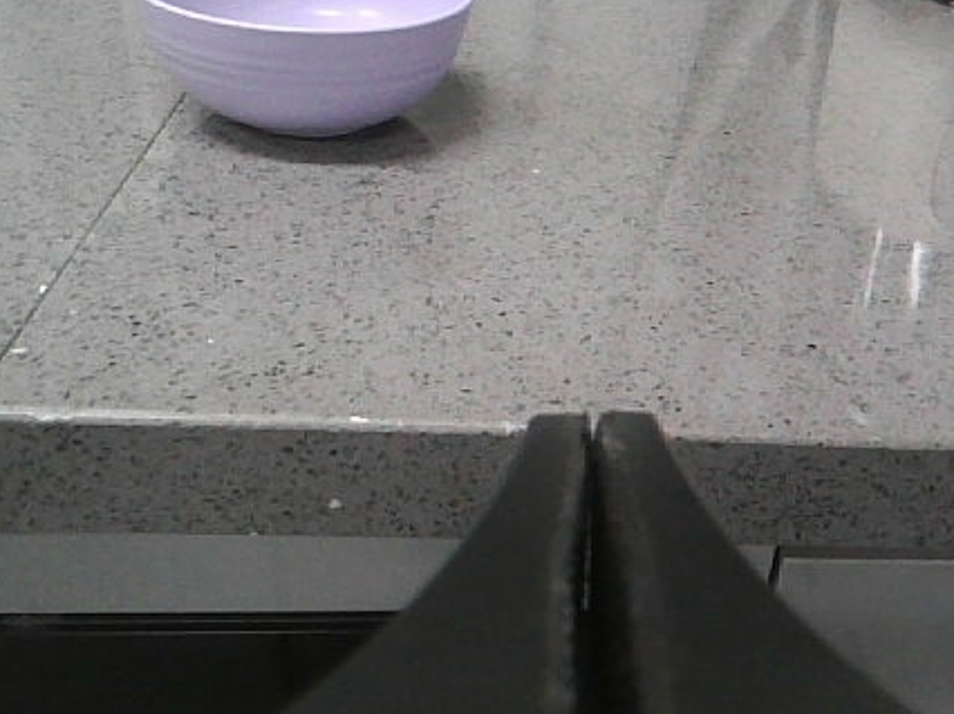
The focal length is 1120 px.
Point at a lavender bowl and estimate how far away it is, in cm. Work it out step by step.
Location: (307, 39)
Edges: (151, 36), (460, 36)
Span in the image = 460 − 151 = 309 px
Actual span ≈ 11.4 cm
Distance from the camera = focal length × actual span / span in the image = 1120 × 11.4 / 309 = 41.3 cm
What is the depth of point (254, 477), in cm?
30.1
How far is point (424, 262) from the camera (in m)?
0.375
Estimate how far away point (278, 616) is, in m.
0.348
